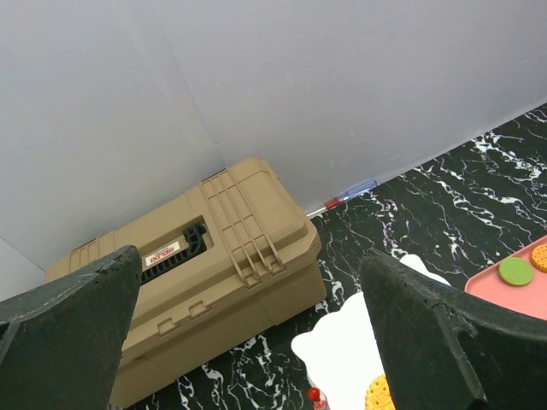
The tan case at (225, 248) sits 51 centimetres from the camera.
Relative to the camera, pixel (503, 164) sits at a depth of 74 centimetres.
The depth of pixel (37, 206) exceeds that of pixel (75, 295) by 53 centimetres.
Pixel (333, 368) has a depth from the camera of 31 centimetres.
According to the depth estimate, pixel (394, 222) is 73 centimetres from the camera.
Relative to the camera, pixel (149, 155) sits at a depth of 65 centimetres.
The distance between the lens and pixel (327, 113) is 70 centimetres.
